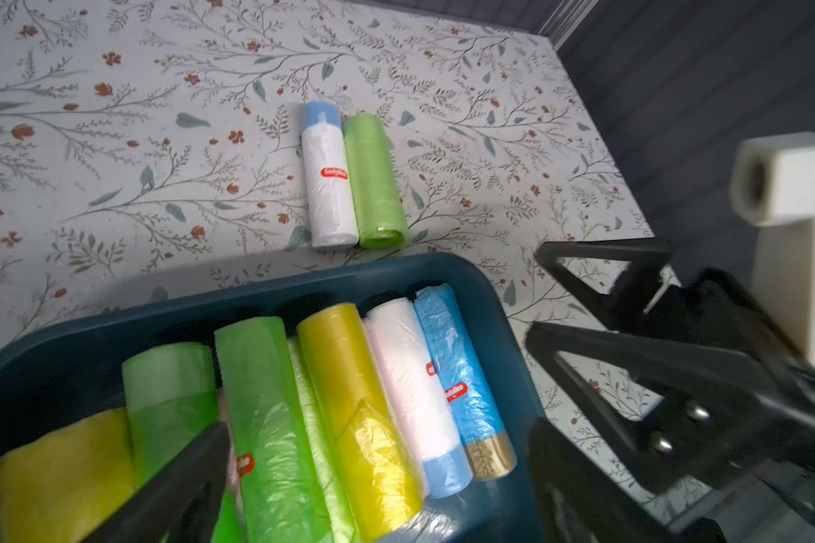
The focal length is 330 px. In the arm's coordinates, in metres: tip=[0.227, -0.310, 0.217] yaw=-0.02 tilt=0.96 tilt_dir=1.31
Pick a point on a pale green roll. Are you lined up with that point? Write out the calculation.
Pale green roll: at (323, 457)
Where the gripper would land, going straight down: (309, 427)
Gap right in the picture ≈ 0.010 m
Gap up in the picture ≈ -0.016 m
Picture right, in the arm's axes = (cos(yaw), sin(yaw)) = (cos(-0.02), sin(-0.02)) = (1.000, -0.020)
Picture up, in the arm's axes = (-sin(yaw), cos(yaw)) = (0.020, 1.000)
Move = gap right · picture right + gap up · picture up = 0.010 · (1.000, -0.020) + (-0.016) · (0.020, 1.000) = (0.010, -0.016) m
Goal = tip + move = (0.227, -0.310) + (0.010, -0.016) = (0.237, -0.326) m
Length of the move = √(0.010² + (-0.016)²) = 0.019 m
Lined up (within 0.02 m)? 0.019 < 0.02, so yes
